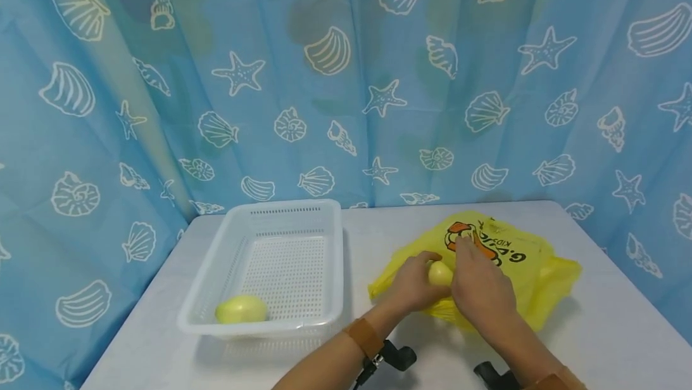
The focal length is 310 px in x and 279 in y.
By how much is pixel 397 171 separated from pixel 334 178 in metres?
0.165

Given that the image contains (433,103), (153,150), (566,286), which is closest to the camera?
(566,286)

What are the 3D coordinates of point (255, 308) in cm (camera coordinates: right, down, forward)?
(-16.1, 22.4, 56.3)

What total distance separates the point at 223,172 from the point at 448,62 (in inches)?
23.34

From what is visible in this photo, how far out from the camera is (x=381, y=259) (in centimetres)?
74.2

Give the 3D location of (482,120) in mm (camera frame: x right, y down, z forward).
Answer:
(306, -186, 702)

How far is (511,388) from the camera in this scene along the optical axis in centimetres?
38.1

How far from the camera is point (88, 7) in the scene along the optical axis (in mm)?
572

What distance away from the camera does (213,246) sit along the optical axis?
64.6 cm

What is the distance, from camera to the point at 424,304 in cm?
48.5

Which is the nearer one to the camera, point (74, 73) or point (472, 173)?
point (74, 73)

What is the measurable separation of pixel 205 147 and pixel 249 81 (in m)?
0.225

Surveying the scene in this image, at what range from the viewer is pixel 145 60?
0.639 meters

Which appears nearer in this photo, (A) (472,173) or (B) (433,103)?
(B) (433,103)

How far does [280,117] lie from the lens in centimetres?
70.4

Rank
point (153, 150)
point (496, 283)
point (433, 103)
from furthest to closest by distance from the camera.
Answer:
point (153, 150) > point (433, 103) > point (496, 283)

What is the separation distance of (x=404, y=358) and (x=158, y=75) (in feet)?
2.443

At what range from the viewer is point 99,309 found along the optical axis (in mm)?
597

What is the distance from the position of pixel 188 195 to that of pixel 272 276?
377 mm

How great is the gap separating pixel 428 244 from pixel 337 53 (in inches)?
17.59

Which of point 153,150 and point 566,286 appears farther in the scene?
point 153,150

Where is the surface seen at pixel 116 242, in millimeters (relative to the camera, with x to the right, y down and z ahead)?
(-454, 104, 621)

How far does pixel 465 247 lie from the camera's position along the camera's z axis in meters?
0.483
